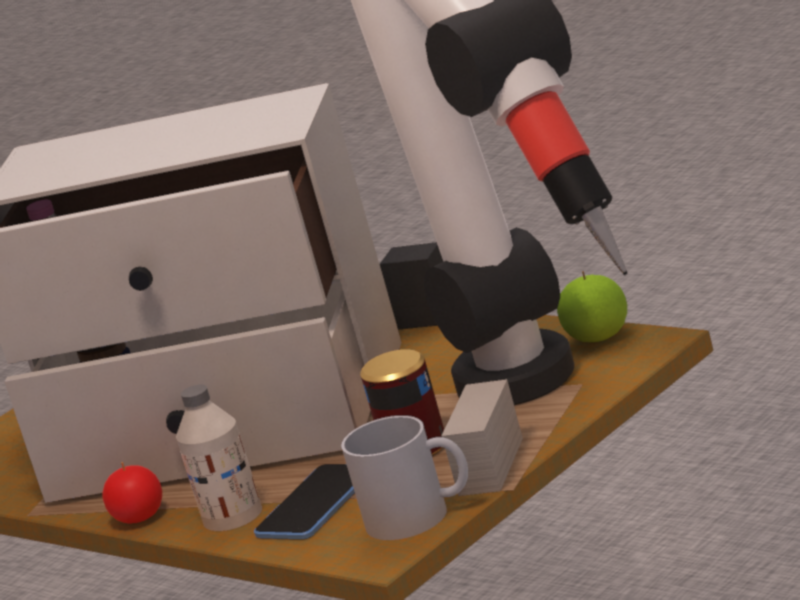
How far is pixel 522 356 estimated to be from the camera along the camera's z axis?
11.081ft

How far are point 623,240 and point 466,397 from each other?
2.17 m

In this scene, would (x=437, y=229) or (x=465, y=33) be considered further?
(x=437, y=229)

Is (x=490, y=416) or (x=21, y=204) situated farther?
(x=21, y=204)

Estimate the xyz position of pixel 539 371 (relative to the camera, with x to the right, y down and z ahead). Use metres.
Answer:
(0.159, 0.081, 3.358)

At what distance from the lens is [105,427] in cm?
338.6

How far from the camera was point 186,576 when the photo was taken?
4.57 m

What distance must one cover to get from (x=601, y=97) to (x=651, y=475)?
70.48 inches

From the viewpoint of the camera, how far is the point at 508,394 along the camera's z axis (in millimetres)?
3252

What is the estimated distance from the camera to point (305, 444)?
11.032 feet

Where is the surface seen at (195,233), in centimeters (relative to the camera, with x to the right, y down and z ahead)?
(-22.9, -7.4, 330.1)

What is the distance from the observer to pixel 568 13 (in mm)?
6721

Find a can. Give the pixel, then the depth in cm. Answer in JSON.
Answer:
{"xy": [402, 390], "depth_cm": 326.0}

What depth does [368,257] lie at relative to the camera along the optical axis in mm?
3534

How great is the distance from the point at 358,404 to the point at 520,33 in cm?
52.1

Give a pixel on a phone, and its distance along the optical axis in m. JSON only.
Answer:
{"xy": [309, 504], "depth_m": 3.248}

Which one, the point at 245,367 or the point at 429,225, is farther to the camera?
the point at 429,225

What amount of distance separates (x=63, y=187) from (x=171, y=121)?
189 mm

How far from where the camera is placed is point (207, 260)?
331.3cm
